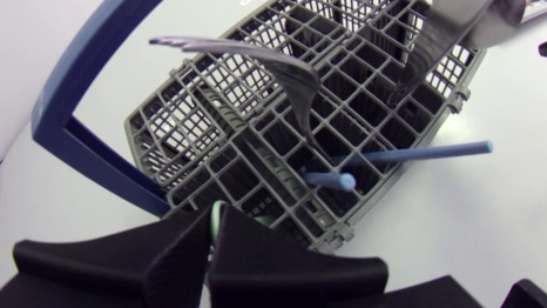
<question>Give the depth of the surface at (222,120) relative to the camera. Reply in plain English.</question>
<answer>Its depth is about 149 mm.</answer>
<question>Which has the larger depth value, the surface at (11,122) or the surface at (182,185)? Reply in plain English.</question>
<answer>The surface at (11,122).</answer>
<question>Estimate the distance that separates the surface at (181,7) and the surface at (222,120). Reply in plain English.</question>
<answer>Close to 388 mm.</answer>
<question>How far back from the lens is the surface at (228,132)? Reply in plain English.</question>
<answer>143 mm, roughly.</answer>
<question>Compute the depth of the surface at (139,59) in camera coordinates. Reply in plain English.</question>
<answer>Estimated at 385 mm.</answer>
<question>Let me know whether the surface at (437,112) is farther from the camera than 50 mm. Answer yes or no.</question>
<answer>yes</answer>
